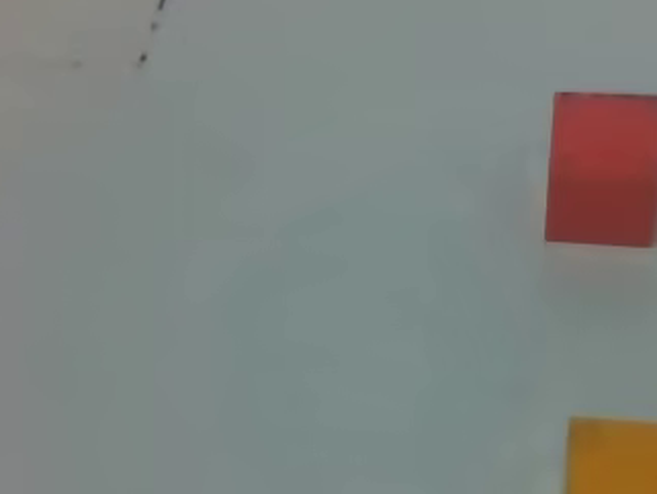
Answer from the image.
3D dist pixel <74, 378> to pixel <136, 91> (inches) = 6
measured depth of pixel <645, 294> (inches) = 18
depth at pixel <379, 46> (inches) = 22
